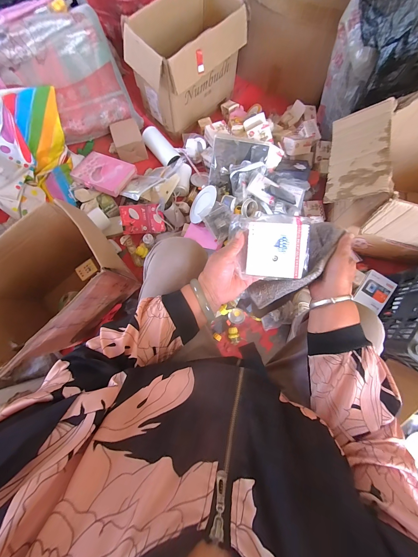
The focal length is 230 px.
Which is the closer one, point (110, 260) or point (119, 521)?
point (119, 521)

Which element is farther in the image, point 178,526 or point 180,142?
point 180,142

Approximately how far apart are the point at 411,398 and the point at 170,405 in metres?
0.66

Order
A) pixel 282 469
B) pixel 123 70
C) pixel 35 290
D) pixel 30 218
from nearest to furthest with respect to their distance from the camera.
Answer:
pixel 282 469 → pixel 30 218 → pixel 35 290 → pixel 123 70

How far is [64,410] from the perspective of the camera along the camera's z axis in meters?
0.20

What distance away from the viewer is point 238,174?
0.81 meters

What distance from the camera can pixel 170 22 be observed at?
32.60 inches

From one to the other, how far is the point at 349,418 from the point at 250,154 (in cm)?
80.7

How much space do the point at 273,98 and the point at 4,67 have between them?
1035mm

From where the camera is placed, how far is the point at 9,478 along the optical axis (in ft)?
0.52

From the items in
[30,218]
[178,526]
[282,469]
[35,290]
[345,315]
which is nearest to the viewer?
[178,526]

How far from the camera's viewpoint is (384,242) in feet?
2.48

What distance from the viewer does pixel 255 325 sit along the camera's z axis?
2.735 ft

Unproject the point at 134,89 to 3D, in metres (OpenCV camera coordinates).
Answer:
(-0.353, -0.891, 1.099)

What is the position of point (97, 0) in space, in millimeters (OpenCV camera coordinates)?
(-435, -1088, 912)

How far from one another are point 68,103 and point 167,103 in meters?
0.37

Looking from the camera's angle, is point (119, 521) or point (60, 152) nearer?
point (119, 521)

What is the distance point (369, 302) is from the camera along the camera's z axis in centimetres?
79.9

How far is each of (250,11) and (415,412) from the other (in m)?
1.36

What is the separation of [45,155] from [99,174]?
0.784 feet

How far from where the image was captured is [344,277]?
365mm

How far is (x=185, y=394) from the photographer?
261 millimetres

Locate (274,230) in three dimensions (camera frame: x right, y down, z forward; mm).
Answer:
(102, -75, 364)
